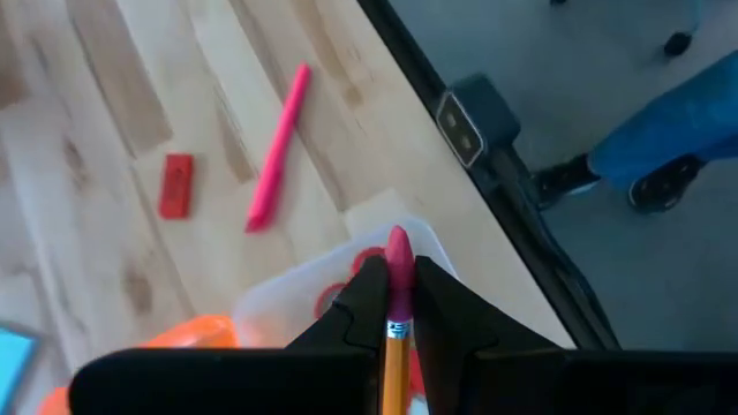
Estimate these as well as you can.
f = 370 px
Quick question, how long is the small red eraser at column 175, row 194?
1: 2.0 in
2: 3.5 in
1

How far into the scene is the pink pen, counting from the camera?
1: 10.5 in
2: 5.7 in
1

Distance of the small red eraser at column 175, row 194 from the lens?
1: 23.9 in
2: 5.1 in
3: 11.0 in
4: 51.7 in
3

